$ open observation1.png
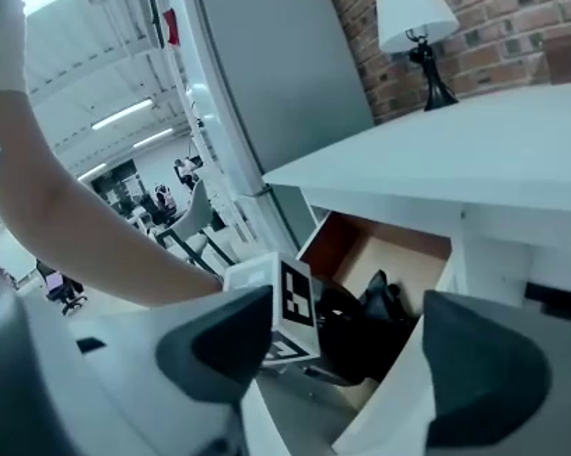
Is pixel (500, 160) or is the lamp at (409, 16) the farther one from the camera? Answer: the lamp at (409, 16)
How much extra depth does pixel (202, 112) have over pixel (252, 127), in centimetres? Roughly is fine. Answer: 21 cm
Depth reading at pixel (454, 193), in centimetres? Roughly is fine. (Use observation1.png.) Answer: 10 cm
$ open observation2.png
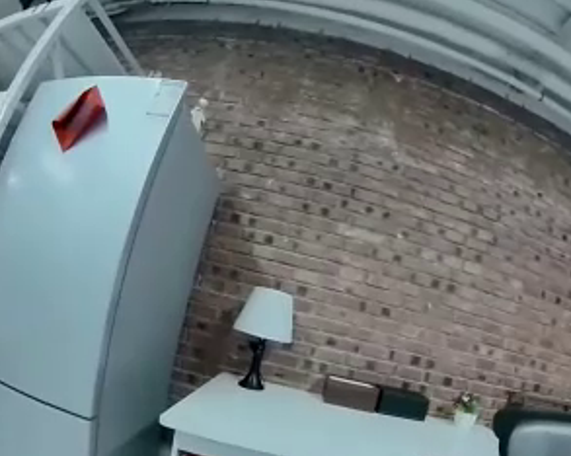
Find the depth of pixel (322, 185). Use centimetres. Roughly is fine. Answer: 136 cm
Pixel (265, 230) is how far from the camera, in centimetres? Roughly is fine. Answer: 130 cm
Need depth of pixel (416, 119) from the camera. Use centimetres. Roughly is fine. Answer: 148 cm
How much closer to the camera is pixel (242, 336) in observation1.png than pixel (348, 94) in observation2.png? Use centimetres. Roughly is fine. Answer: 145 cm
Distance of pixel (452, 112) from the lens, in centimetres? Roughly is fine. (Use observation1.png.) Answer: 28 cm
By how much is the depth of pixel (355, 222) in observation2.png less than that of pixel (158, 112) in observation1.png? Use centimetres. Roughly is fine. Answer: 291 cm
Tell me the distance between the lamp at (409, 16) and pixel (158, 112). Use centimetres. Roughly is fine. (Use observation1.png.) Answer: 546 cm
